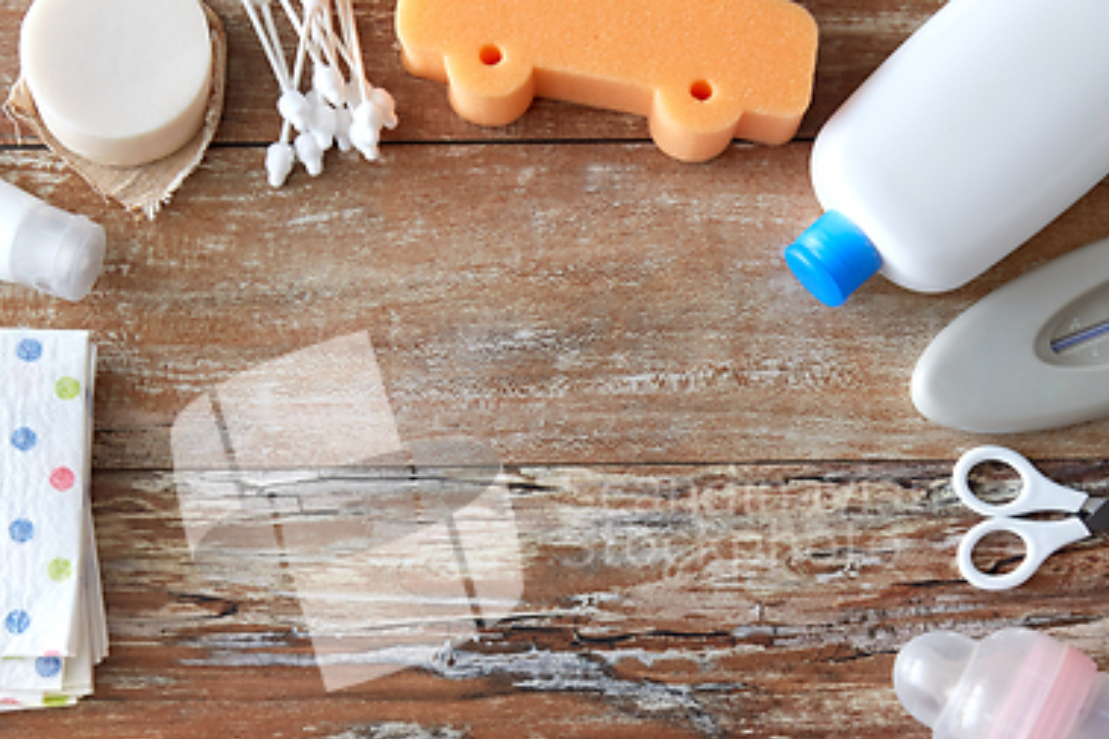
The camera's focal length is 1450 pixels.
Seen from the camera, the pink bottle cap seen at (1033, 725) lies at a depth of 47.5 centimeters.
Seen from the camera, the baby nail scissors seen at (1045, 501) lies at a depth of 51.4 centimeters.
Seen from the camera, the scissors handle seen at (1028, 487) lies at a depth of 51.3 centimeters.
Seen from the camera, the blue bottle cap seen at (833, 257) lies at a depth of 48.8 centimeters.
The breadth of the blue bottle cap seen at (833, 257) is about 2.8 centimeters.
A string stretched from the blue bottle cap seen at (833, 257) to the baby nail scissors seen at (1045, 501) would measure 11.8 centimeters.
